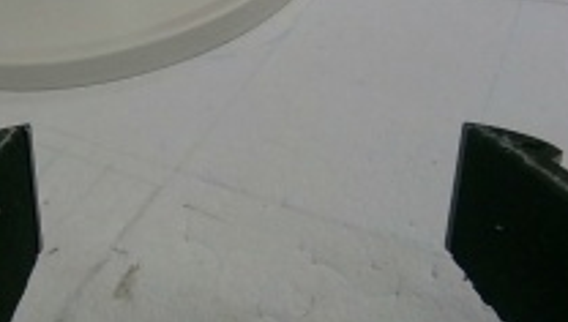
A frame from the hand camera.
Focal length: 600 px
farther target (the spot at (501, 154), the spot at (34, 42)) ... spot at (34, 42)
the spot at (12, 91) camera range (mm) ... 207
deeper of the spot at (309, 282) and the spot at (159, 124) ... spot at (159, 124)
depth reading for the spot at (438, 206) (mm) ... 163
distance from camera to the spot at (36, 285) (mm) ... 147
